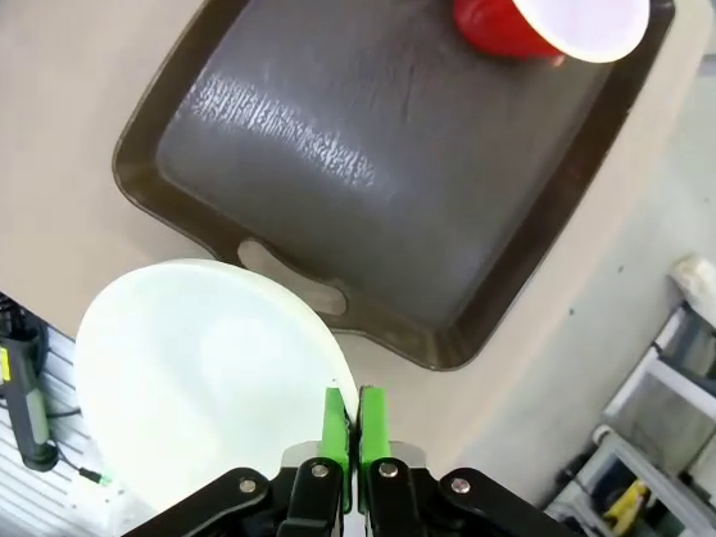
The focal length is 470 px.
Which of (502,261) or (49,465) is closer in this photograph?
(502,261)

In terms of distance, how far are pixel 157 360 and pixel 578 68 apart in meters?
0.35

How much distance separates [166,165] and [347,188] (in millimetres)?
124

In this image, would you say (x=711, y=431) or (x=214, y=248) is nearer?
(x=214, y=248)

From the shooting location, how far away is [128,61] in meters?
0.27

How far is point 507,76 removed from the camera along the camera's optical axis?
0.31m

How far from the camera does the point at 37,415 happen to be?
0.43 meters

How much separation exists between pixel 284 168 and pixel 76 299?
18.3 cm

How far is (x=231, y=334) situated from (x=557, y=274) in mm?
281

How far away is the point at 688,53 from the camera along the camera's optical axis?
327 mm

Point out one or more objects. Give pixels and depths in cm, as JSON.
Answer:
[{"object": "white bowl", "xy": [195, 378], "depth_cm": 18.5}, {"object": "red cup", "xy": [548, 10], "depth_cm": 19.7}]

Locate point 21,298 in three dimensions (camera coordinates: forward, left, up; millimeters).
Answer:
(293, 260, -21)

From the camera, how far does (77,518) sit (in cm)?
51.5

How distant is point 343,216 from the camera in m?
0.32

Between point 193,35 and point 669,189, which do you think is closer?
point 193,35

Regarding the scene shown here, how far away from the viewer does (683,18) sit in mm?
317

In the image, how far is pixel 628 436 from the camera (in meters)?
1.65

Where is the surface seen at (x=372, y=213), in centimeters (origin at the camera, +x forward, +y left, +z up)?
(31.9, -1.0, 3.8)
